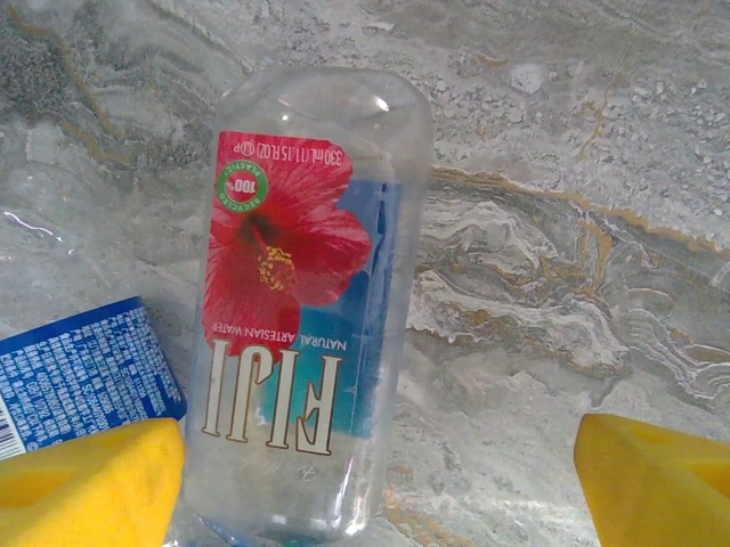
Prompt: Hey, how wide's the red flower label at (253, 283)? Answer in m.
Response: Close to 0.039 meters.

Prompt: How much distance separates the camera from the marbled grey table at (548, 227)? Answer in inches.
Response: Around 6.1 inches.

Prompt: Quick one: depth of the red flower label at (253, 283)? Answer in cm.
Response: 10.7 centimeters from the camera.

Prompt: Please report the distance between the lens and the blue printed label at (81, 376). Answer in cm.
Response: The depth is 11.7 centimeters.

